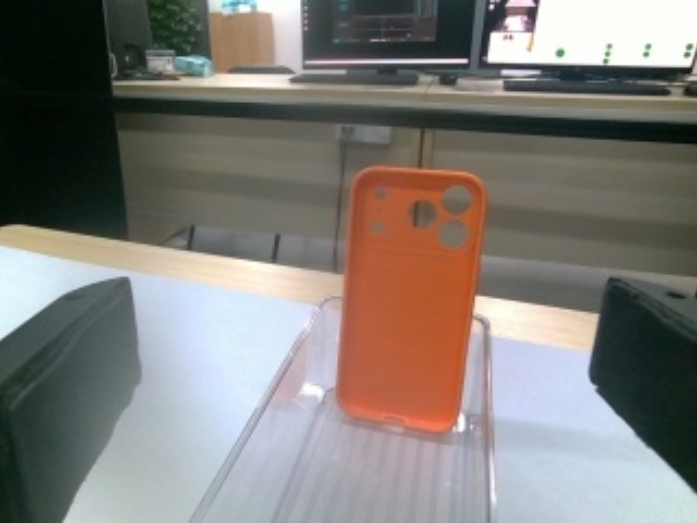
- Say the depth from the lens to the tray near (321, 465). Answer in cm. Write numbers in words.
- twenty-six centimetres
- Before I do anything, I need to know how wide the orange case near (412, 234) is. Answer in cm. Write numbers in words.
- seven centimetres
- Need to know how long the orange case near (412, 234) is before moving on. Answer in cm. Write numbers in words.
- fifteen centimetres
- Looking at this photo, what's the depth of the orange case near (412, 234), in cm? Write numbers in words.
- twenty-seven centimetres
